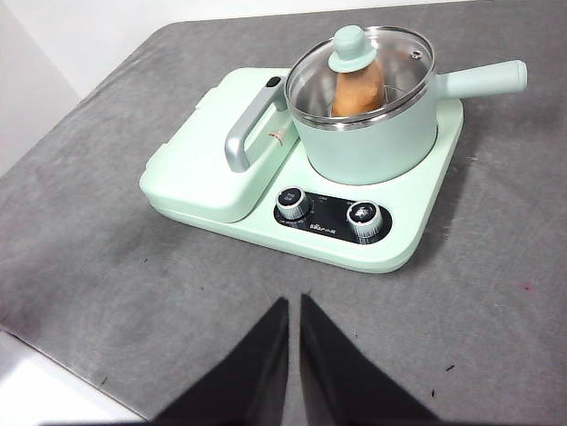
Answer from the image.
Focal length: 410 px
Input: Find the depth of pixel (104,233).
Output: 62.3 centimetres
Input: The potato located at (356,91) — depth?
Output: 42.2 centimetres
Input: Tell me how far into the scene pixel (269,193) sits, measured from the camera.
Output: 48.3 centimetres
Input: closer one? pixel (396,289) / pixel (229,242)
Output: pixel (396,289)
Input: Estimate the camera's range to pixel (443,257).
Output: 42.4 centimetres
